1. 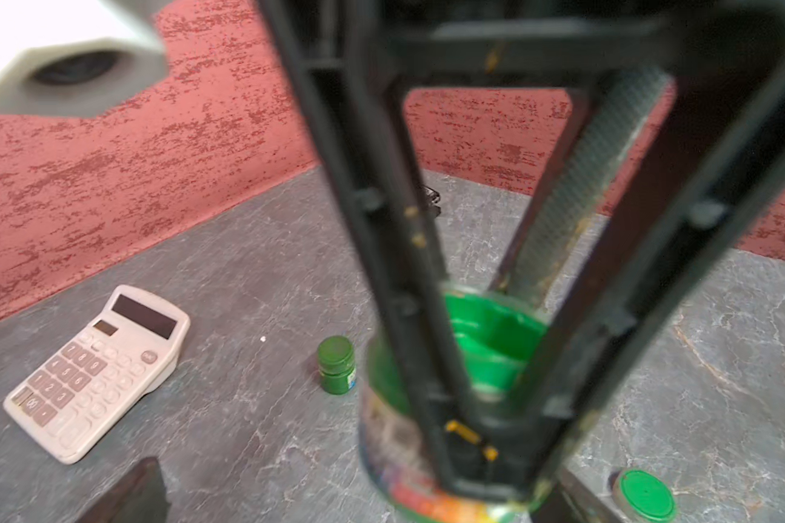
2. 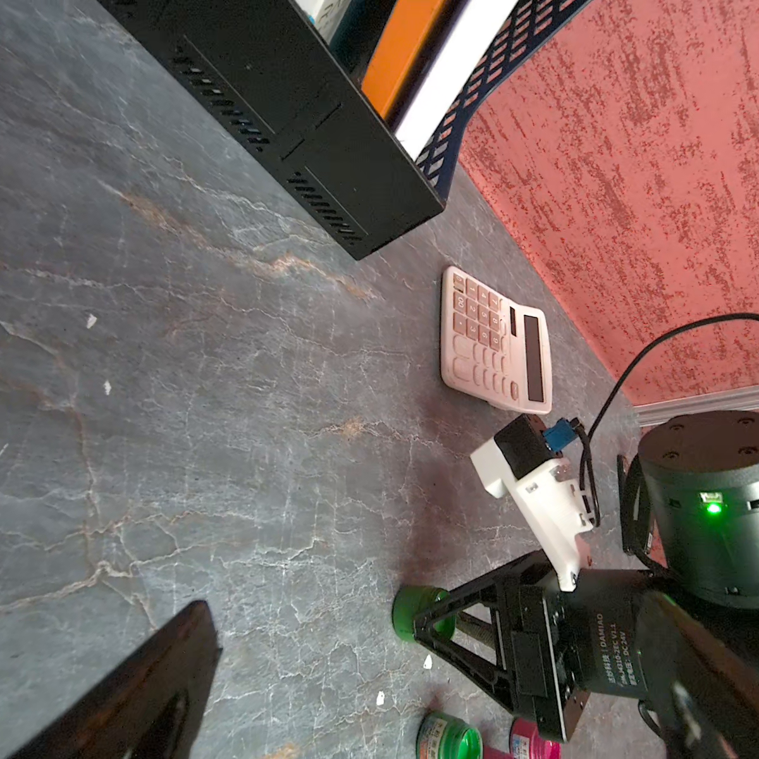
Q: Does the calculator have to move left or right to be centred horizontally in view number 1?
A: Right
